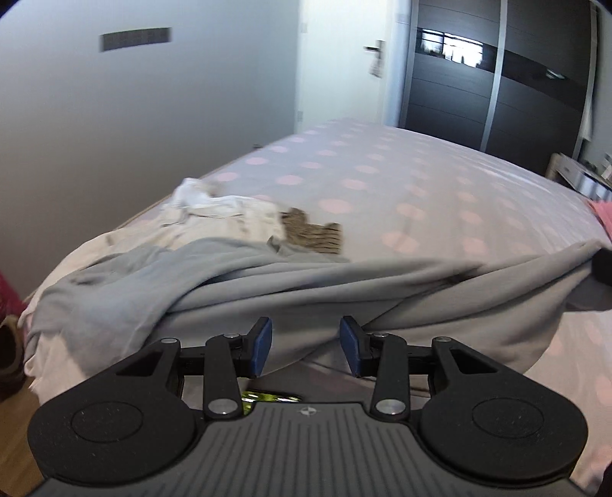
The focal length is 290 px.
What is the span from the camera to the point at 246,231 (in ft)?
1.449

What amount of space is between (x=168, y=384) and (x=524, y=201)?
1186 mm

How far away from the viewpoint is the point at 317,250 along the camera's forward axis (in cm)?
49.8

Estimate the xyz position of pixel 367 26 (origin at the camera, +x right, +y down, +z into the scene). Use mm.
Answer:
(489, -1946, 1808)

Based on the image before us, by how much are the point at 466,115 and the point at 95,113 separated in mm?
2629

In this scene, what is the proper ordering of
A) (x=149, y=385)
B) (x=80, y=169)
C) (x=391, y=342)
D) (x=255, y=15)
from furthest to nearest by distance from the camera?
(x=255, y=15) → (x=80, y=169) → (x=391, y=342) → (x=149, y=385)

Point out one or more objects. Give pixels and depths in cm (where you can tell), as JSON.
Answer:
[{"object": "bed", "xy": [420, 184], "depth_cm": 83.6}, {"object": "grey garment", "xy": [306, 291]}]

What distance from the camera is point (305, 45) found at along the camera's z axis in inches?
82.23

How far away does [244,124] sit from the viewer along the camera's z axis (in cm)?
193.0

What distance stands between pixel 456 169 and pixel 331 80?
1773 millimetres

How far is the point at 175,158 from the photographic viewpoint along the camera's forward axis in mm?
1503

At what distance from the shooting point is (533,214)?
2.521 ft

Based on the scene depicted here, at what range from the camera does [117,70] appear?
91.9 centimetres

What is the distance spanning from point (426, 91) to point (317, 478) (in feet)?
8.711

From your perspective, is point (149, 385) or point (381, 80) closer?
point (149, 385)

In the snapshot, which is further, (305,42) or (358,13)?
(305,42)

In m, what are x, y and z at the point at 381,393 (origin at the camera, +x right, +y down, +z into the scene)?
(0.018, 0.036, 0.065)

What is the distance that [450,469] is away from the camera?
0.126 feet
